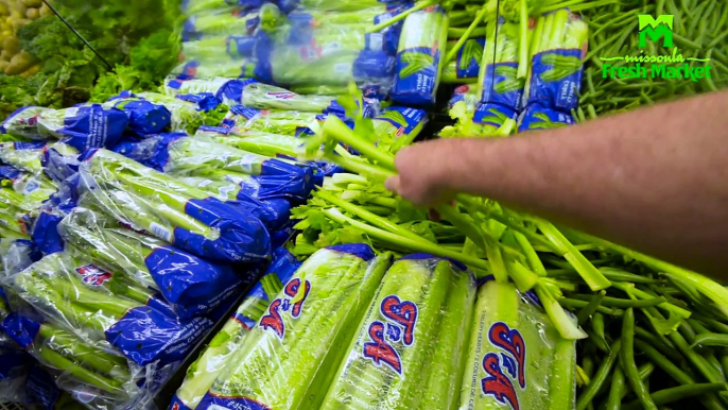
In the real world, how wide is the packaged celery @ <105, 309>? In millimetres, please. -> 108 mm.
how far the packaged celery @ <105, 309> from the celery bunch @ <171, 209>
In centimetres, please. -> 16.2 cm.
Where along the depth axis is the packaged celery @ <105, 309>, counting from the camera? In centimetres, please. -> 71.4 cm.
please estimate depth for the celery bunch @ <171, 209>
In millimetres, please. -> 739 mm.
